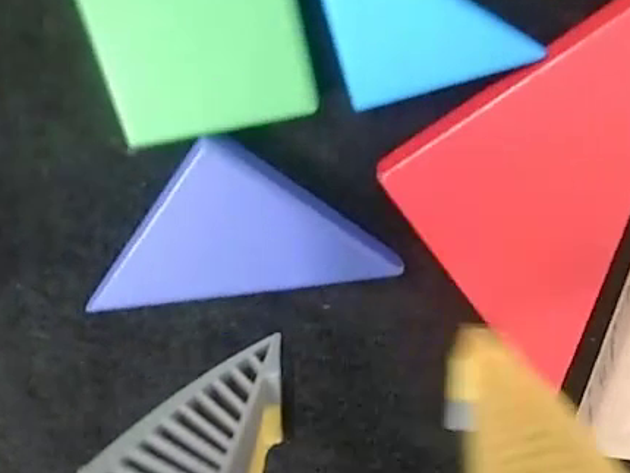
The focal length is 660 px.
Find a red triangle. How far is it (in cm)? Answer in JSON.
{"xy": [573, 166], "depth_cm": 12.7}
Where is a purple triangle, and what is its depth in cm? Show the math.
Position in the image: (229, 232)
Edges: (228, 141), (246, 295)
Size in pixels = √((246 - 228)² + (295 - 141)²) = 155 px
Real size ≈ 3.3 cm
Distance from the camera = focal length · real size / size in pixels = 660 · 3.3 / 155 = 14.1 cm
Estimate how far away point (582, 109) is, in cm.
12.2
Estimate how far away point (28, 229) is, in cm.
13.8
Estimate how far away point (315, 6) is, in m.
0.123
